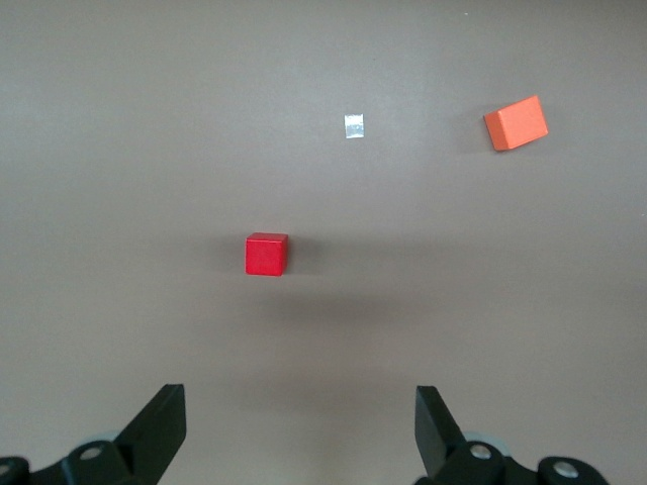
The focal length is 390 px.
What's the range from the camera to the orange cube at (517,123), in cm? roughly 46.9 centimeters
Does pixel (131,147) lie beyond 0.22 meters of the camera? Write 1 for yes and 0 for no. 1
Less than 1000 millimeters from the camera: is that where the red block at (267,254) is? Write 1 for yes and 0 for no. 1
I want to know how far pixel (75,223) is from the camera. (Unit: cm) roughly 56.8 centimeters
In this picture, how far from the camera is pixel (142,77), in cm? roughly 52.5 centimeters
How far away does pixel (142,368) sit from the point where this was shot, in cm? roughly 60.8 centimeters
